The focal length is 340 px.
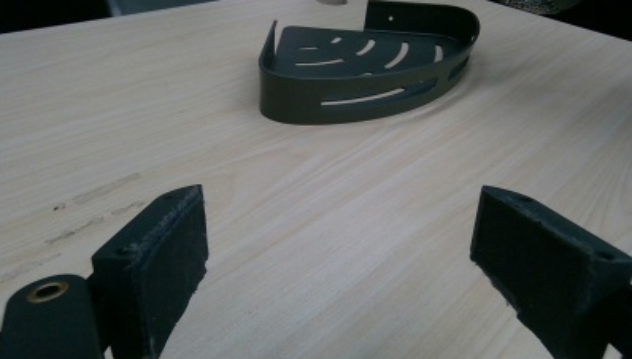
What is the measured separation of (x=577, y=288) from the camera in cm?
7.0

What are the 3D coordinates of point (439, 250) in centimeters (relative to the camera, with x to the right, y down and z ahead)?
(7.0, 4.0, 19.6)

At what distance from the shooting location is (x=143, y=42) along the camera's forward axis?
37.5cm

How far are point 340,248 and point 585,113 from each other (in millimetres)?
291

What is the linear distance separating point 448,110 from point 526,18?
356 millimetres

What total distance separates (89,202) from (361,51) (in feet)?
1.019

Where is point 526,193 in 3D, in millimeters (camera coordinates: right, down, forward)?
(144, 9, 237)

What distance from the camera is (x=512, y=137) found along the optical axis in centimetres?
28.8

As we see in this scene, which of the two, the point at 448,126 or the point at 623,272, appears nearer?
the point at 623,272

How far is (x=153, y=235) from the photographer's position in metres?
0.069

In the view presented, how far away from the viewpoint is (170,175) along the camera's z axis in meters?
0.225

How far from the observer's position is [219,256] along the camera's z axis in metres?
0.182

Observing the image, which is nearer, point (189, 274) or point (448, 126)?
point (189, 274)

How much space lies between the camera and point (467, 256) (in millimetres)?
195

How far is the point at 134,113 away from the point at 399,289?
0.240 m

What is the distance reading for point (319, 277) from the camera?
7.00 inches

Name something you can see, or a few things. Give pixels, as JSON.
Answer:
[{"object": "tray", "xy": [370, 67]}]

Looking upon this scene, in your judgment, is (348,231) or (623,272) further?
(348,231)
